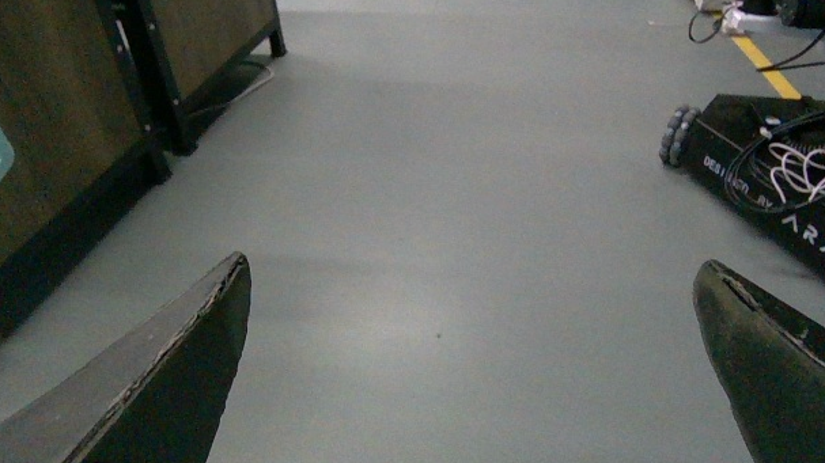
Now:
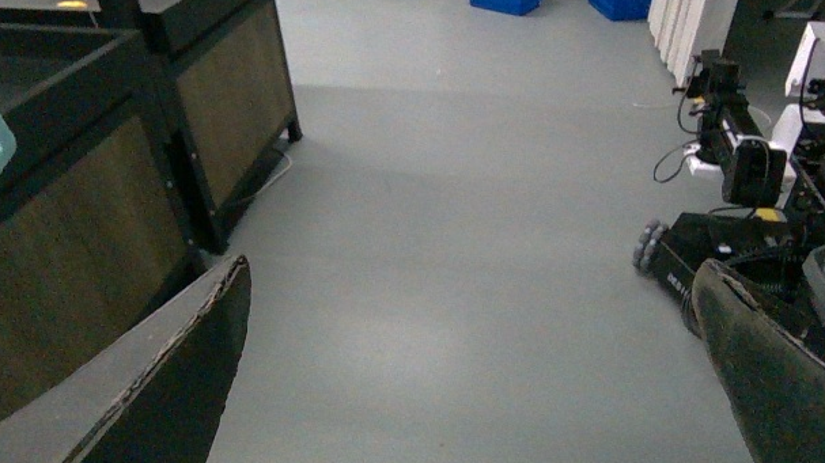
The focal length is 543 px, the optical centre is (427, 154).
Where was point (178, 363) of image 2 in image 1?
on the gripper
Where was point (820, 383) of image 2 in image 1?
on the gripper
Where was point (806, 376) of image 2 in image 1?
on the gripper
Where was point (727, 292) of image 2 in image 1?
on the gripper
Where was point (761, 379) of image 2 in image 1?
on the gripper
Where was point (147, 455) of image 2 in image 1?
on the gripper
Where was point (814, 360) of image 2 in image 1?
on the gripper
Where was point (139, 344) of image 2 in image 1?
on the gripper
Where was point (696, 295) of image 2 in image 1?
on the gripper
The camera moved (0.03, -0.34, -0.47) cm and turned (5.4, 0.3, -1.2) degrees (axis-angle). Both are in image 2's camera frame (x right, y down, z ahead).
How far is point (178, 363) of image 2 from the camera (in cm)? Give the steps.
Same point in image 1: it moves with the camera, so can't triangulate
Estimated depth: about 7.5 cm
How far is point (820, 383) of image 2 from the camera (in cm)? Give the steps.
Same point in image 1: it moves with the camera, so can't triangulate
Estimated depth: about 7.2 cm
